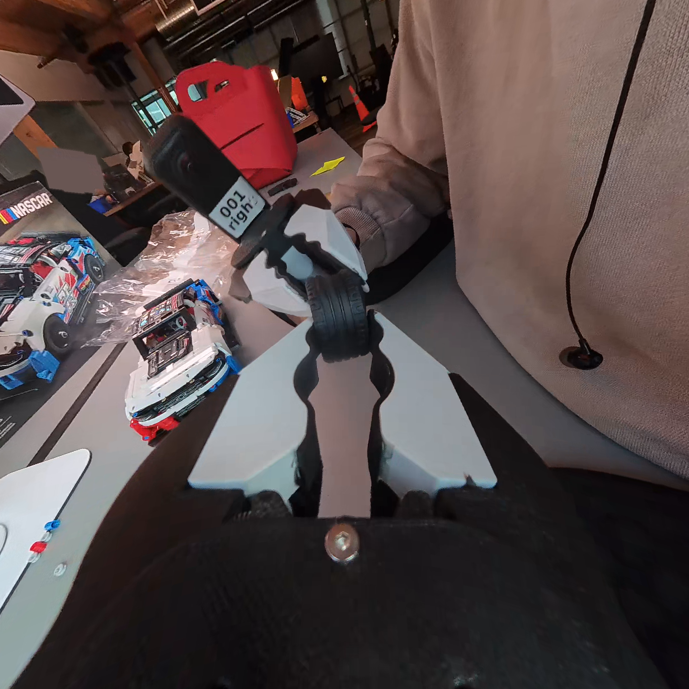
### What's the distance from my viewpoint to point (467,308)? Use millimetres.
approximately 275 mm

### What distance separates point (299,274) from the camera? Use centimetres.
approximately 22.9 cm

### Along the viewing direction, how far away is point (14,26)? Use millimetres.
approximately 3874 mm

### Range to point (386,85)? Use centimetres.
approximately 409.4 cm

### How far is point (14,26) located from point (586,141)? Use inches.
approximately 283.6 in

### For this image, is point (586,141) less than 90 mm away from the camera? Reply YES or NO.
NO

